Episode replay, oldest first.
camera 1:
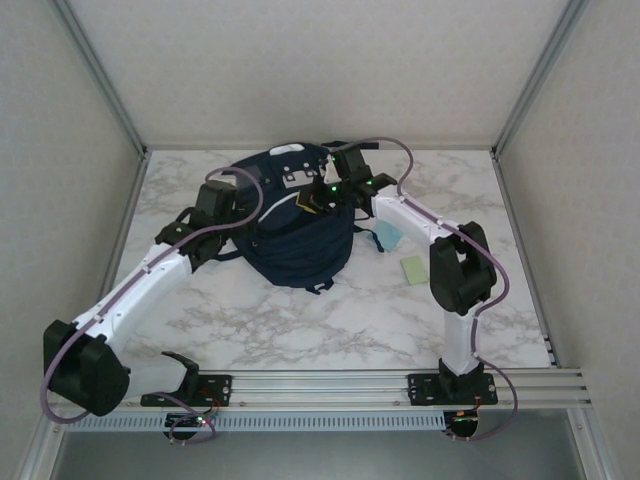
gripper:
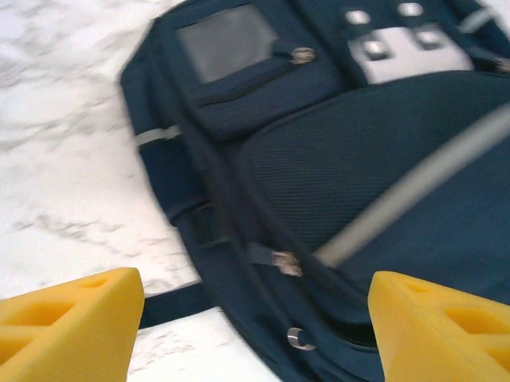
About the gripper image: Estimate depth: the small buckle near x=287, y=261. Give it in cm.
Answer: 17.9 centimetres
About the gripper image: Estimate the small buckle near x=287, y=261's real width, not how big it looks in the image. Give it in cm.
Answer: 1.5 centimetres
